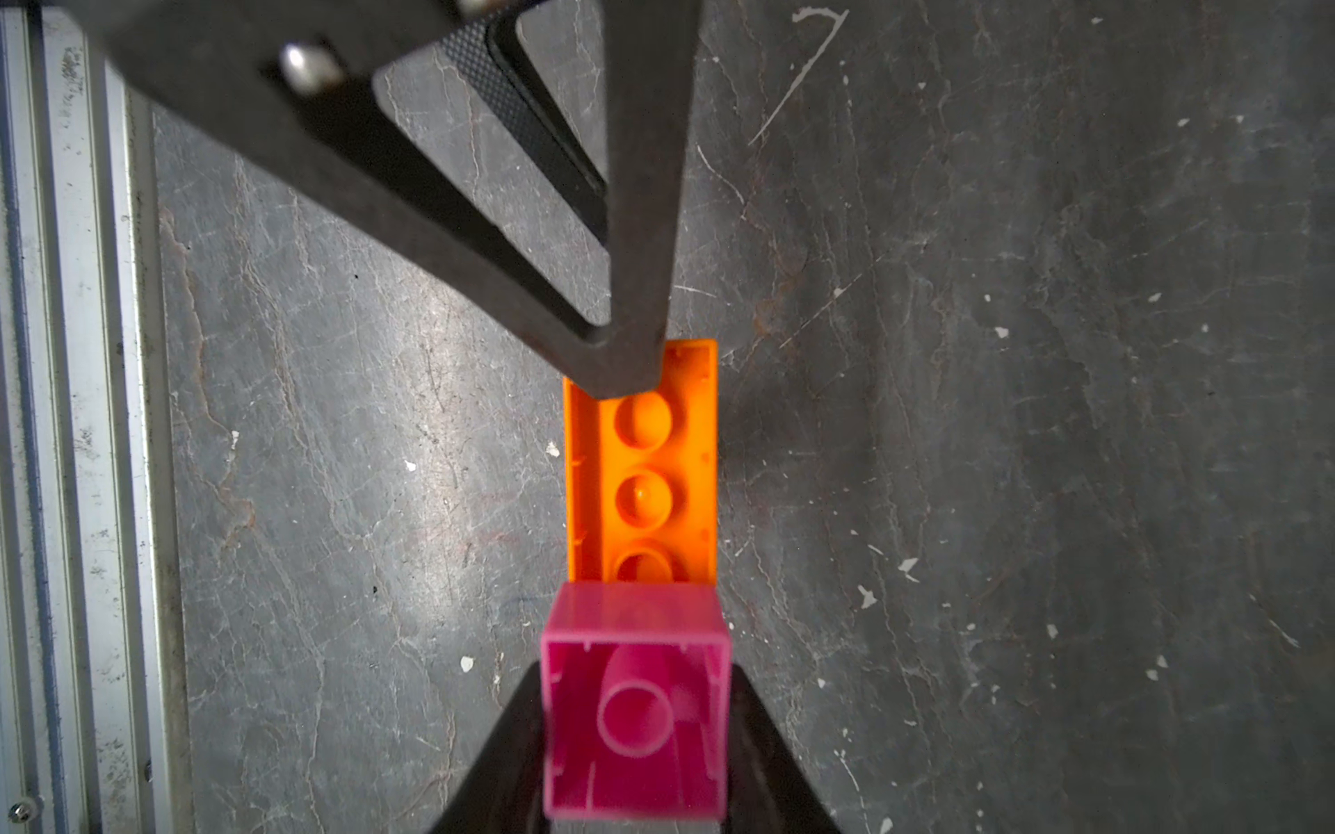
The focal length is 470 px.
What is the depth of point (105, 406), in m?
0.24
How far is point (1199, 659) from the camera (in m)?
0.23
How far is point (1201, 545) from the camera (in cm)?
22.2
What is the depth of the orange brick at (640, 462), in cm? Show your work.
Real size ≈ 3.2 cm
Edge pixels: (565, 462), (717, 462)
Size in the image = 717 − 565 = 152 px
Depth = focal length × real size ÷ size in the image = 470 × 3.2 ÷ 152 = 9.9 cm
